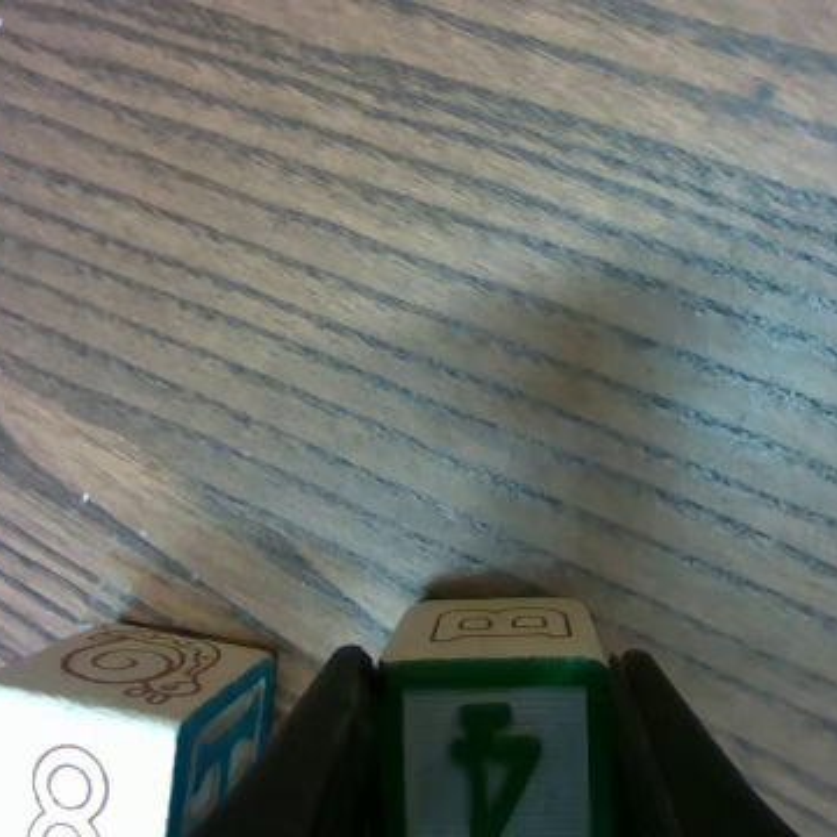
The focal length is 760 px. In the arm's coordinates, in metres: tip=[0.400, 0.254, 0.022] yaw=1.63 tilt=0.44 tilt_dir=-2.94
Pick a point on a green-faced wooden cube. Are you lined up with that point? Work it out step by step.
Green-faced wooden cube: pixel (496, 768)
Where the gripper would land: (516, 692)
Error right in the picture: about -0.001 m
Error up in the picture: about -0.004 m
Picture right, in the arm's axes = (cos(yaw), sin(yaw)) = (cos(1.63), sin(1.63)) = (-0.059, 0.998)
Picture up, in the arm's axes = (-sin(yaw), cos(yaw)) = (-0.998, -0.059)
Move = error right * picture right + error up * picture up = -0.001 * (-0.059, 0.998) + (-0.004) * (-0.998, -0.059) = (0.004, -0.001) m
Target = tip + move = (0.400, 0.254) + (0.004, -0.001) = (0.404, 0.253) m
Distance to move = sqrt(0.004^2 + (-0.001)^2) = 0.004 m
Lined up (within 0.02 m)? 0.004 < 0.02, so yes
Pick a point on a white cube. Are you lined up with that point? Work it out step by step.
White cube: pixel (119, 724)
Where the gripper would land: (516, 692)
Error right in the picture: about -0.051 m
Error up in the picture: about -0.005 m
Picture right, in the arm's axes = (cos(yaw), sin(yaw)) = (cos(1.63), sin(1.63)) = (-0.059, 0.998)
Picture up, in the arm's axes = (-sin(yaw), cos(yaw)) = (-0.998, -0.059)
Move = error right * picture right + error up * picture up = -0.051 * (-0.059, 0.998) + (-0.005) * (-0.998, -0.059) = (0.008, -0.051) m
Target = tip + move = (0.400, 0.254) + (0.008, -0.051) = (0.408, 0.203) m
Distance to move = sqrt(0.008^2 + (-0.051)^2) = 0.052 m
Lined up (within 0.02 m)? 0.052 >= 0.02, so no
